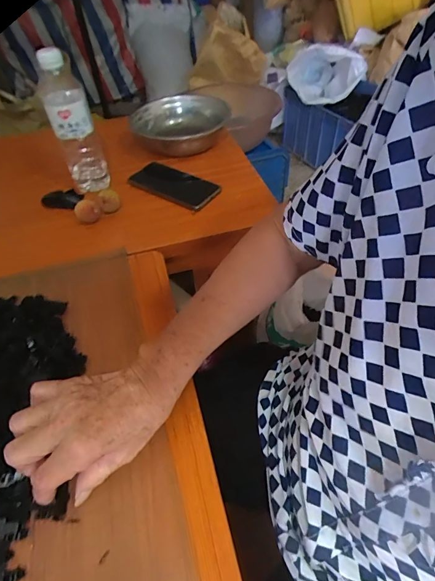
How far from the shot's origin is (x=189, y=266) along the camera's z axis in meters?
0.585

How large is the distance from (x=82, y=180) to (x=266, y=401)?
0.471 m

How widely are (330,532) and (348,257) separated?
0.766 ft

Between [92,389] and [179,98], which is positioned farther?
[179,98]

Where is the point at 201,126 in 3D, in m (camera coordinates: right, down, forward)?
(-0.036, -0.370, 0.781)

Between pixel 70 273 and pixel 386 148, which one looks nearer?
pixel 386 148

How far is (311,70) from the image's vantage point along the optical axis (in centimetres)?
189.9

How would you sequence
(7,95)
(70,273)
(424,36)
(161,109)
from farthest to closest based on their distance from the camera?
(7,95), (161,109), (70,273), (424,36)

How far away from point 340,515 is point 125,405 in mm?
198

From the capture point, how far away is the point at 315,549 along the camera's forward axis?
293 mm

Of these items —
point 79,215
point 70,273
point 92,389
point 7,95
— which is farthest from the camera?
point 7,95

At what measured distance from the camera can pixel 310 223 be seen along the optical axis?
0.311 metres

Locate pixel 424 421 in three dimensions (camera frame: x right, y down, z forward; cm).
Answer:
(12.7, 8.0, 21.3)

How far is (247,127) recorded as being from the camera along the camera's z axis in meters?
1.023

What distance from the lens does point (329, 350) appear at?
0.290 meters

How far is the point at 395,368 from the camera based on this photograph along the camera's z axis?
8.83 inches

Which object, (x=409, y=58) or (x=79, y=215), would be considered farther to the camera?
(x=79, y=215)

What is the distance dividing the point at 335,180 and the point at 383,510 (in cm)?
24.5

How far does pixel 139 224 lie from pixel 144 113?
326 millimetres

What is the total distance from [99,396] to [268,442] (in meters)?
0.215

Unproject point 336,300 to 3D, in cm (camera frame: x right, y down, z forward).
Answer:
(9.8, 0.8, 28.4)

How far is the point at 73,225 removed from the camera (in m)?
0.551

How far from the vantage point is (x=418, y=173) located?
8.24 inches
